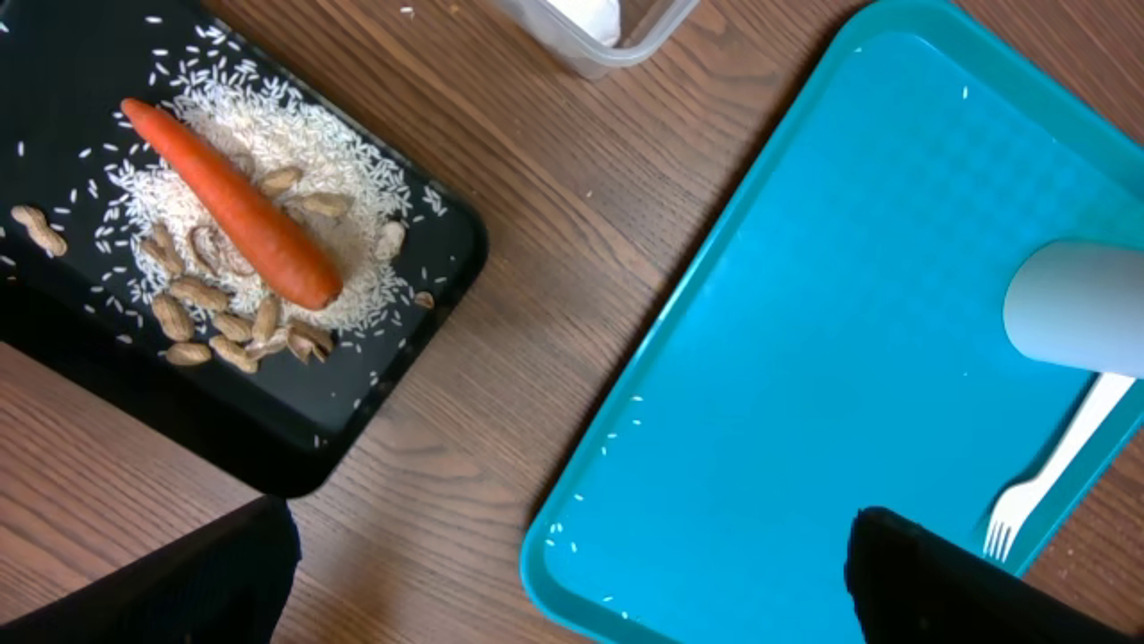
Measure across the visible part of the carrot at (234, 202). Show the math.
Actual span ≈ 13.3 cm
Edge pixels: (140, 102), (329, 303)
Apparent span = √((329 - 140)² + (303 - 102)²) = 276 px
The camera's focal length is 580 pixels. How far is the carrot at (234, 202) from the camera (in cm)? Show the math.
Depth = focal length · actual span / apparent span = 580 · 13.3 / 276 = 27.9 cm
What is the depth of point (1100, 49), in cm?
32.4
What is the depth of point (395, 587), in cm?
36.1
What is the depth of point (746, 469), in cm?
35.9
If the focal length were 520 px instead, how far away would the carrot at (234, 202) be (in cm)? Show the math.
Depth = focal length · actual span / apparent span = 520 · 13.3 / 276 = 25.1 cm
